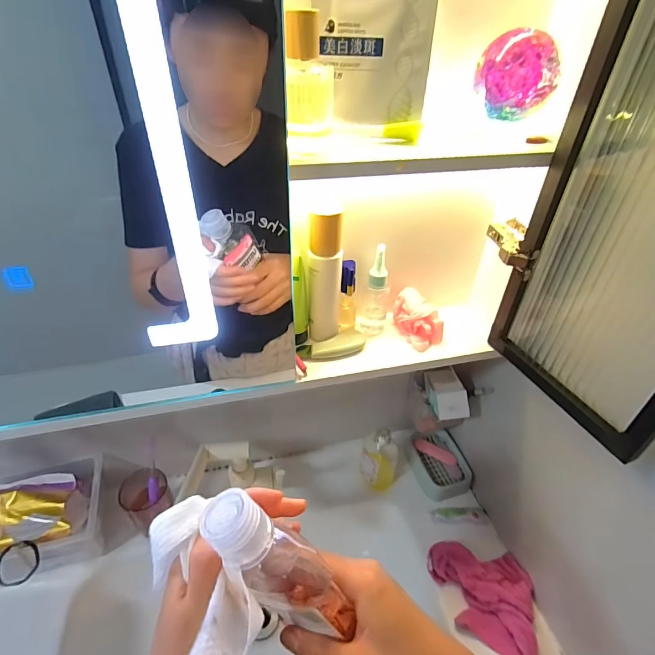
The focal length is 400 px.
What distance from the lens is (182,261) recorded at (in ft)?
1.141

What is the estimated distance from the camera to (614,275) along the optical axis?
1.620 ft

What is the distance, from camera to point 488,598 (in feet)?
1.889

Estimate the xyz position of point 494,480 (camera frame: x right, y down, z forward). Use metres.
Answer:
(0.284, 0.260, 0.680)

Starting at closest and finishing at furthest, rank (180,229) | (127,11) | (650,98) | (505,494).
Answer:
(127,11), (180,229), (650,98), (505,494)

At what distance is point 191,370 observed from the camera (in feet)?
3.062

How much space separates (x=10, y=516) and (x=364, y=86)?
2.324ft

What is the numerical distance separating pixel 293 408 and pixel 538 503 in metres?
0.446

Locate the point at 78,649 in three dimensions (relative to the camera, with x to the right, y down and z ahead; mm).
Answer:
(-340, 439, 545)

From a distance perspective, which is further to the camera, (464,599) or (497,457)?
(497,457)

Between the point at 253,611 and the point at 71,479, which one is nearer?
the point at 253,611

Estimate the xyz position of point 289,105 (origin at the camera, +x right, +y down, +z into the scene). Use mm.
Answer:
(-33, -193, 346)

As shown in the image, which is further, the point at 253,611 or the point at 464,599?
the point at 464,599

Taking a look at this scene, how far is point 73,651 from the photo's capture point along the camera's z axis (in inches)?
21.30

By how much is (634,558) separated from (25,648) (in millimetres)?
834

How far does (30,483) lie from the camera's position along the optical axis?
1.925ft

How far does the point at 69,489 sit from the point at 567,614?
743 mm

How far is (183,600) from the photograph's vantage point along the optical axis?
22.9 centimetres

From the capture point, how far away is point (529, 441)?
603 mm

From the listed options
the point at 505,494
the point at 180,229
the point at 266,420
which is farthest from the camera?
the point at 266,420

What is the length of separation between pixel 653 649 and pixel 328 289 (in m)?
0.583

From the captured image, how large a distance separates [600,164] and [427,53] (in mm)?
245

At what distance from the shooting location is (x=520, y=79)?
0.358 metres
